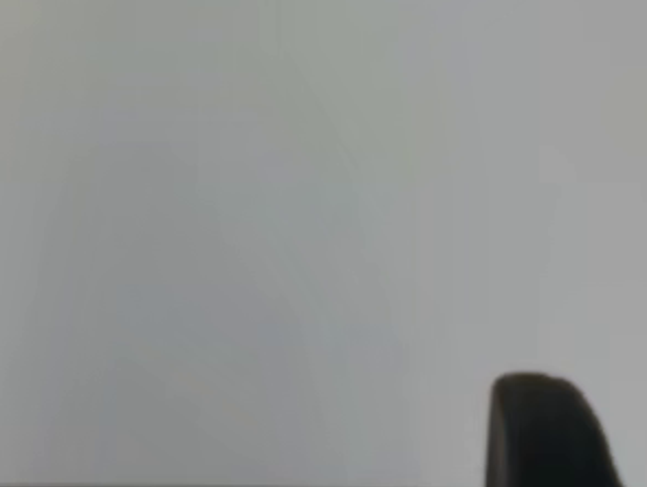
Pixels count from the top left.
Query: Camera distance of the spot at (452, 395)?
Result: 49.1 centimetres
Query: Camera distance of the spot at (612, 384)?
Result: 49.2 centimetres
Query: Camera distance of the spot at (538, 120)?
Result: 53.2 centimetres
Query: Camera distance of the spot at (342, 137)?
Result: 53.0 centimetres
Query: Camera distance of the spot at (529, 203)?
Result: 51.9 centimetres
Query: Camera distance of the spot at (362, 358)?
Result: 49.7 centimetres
